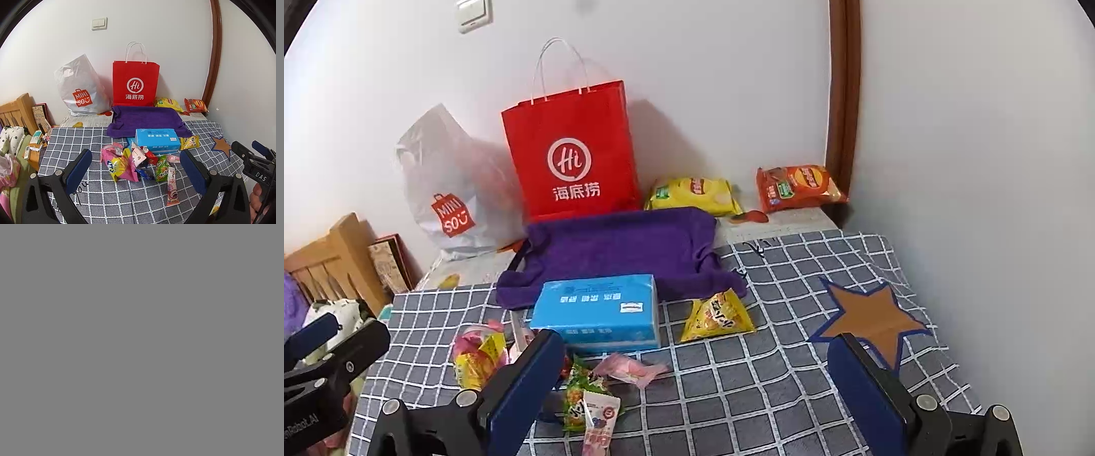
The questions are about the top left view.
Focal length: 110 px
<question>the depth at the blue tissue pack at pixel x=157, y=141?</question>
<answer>The estimated depth of the blue tissue pack at pixel x=157, y=141 from the camera is 347 mm.</answer>
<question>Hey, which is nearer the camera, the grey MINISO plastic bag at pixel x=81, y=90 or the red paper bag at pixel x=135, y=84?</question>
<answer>Looking at the grey MINISO plastic bag at pixel x=81, y=90 and the red paper bag at pixel x=135, y=84, what sits nearer the lens is the grey MINISO plastic bag.</answer>
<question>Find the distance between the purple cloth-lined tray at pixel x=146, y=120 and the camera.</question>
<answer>Looking through the camera, the purple cloth-lined tray at pixel x=146, y=120 is about 529 mm away.</answer>
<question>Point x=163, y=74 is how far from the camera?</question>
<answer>Along the camera's viewing axis, point x=163, y=74 is 589 mm out.</answer>
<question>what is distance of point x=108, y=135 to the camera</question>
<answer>Seen from the camera, point x=108, y=135 lies at a depth of 418 mm.</answer>
